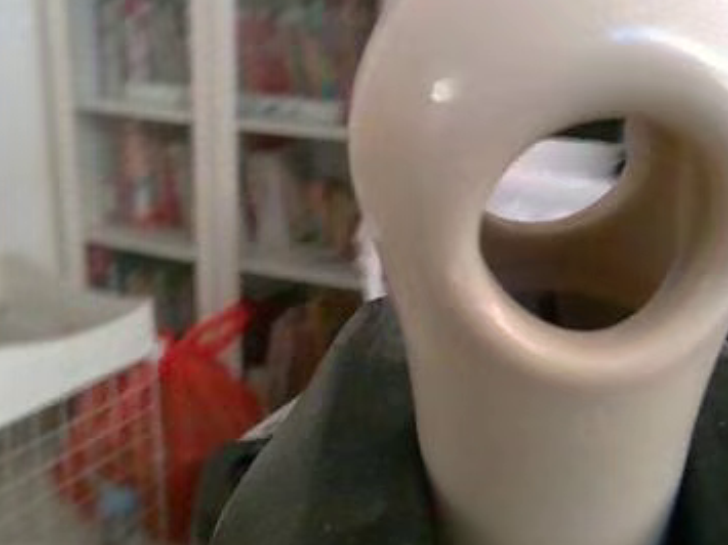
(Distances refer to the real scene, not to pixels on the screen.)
Measure the straight-line distance from pixel <407, 402> to pixel <690, 507>.

about 2.4 cm

Distance of pixel <690, 507> from the lens?

about 6.2 cm

Report the depth value at pixel <407, 402>.

about 6.9 cm

please estimate depth for pixel <386, 486>

about 6.2 cm

